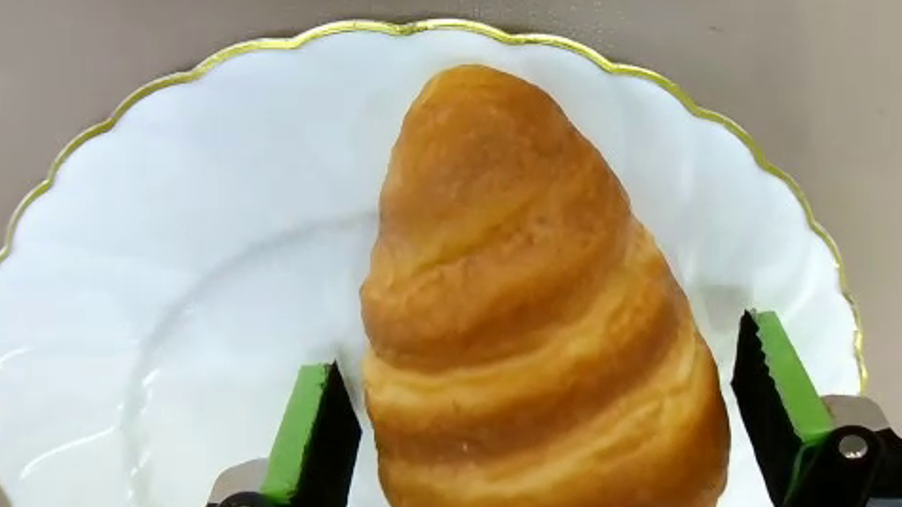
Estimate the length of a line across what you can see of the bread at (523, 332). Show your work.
Actual size ≈ 5.9 cm
Opposite edges: (366, 349), (691, 315)
Size in the image = √((691 − 366)² + (349 − 315)²) = 327 px
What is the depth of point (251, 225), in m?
0.128
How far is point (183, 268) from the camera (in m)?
0.129
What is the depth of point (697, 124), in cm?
12.9
